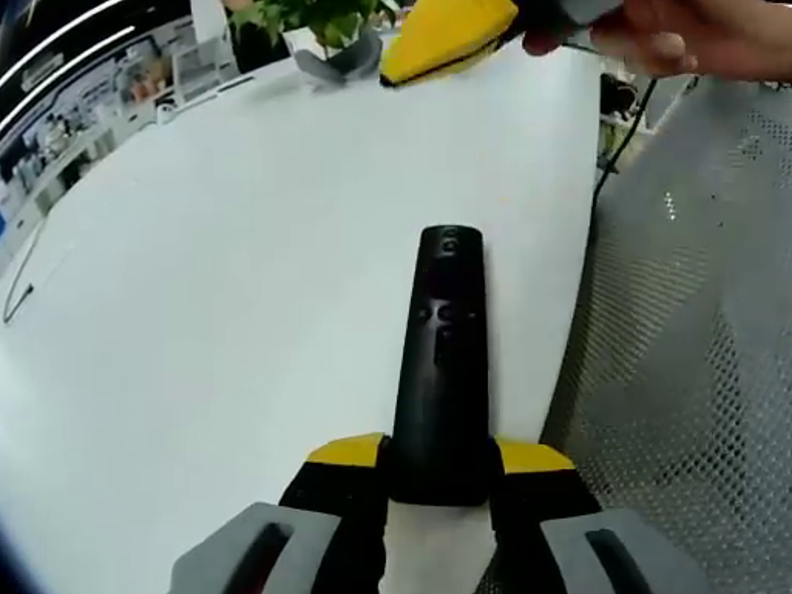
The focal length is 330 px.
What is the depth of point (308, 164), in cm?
28.9
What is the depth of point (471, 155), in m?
0.292
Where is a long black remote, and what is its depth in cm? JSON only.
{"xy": [437, 451], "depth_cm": 9.8}
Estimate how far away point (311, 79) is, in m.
0.474
